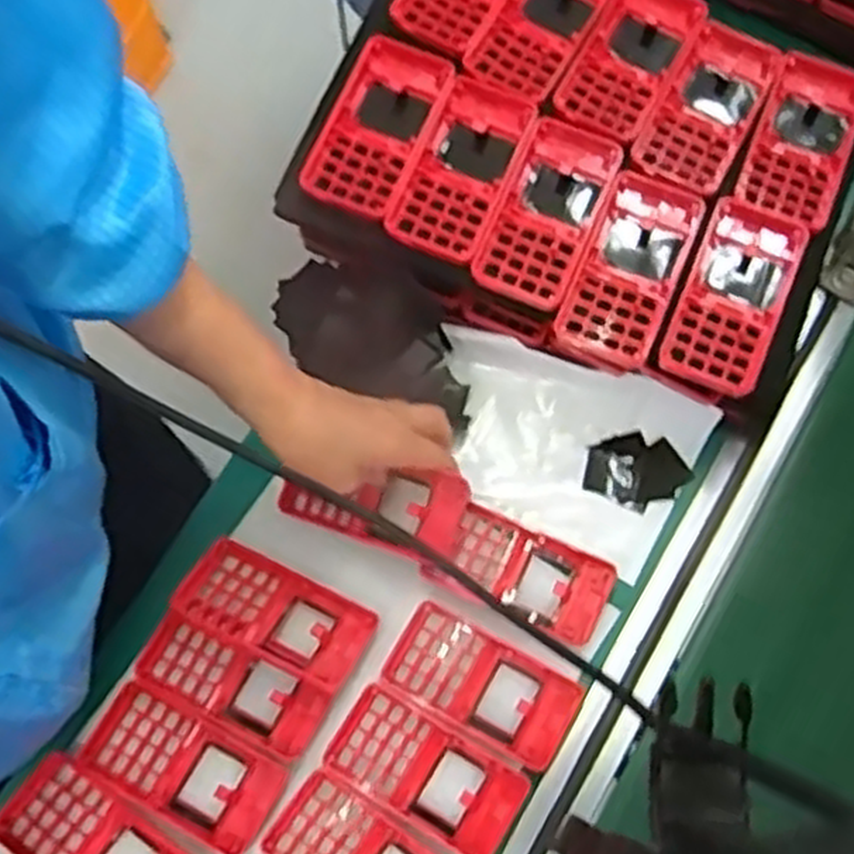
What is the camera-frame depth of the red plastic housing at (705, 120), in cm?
65.7
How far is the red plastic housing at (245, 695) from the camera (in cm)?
60.7
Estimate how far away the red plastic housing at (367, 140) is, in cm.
63.4
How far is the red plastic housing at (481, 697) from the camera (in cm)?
61.9
